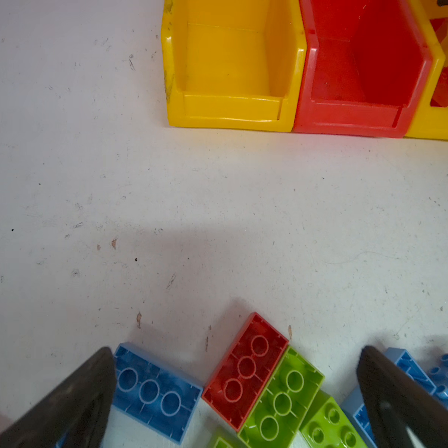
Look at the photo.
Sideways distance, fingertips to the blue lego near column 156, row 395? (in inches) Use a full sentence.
To line the gripper up with the blue lego near column 156, row 395, it needs to move 2.0 in to the left.
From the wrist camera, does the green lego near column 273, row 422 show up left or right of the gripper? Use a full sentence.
The side of the gripper that the green lego near column 273, row 422 is on is the right.
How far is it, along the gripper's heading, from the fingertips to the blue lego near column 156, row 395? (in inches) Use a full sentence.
Depth-wise, along the approach, the blue lego near column 156, row 395 lies in front of the fingers by 1.5 in.
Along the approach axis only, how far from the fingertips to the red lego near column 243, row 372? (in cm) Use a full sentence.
The fingertips would come level with the red lego near column 243, row 372 after a forward move of 5.4 cm.
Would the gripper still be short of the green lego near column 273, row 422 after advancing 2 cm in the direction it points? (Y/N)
Y.
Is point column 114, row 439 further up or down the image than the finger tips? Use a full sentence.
In the image, point column 114, row 439 appears further down.
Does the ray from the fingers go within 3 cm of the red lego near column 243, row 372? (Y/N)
N.
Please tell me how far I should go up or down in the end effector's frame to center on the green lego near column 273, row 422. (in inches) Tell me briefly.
The gripper should go 4.2 in down.
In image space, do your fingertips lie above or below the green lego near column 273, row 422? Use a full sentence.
In the shot, the fingertips are above the green lego near column 273, row 422.
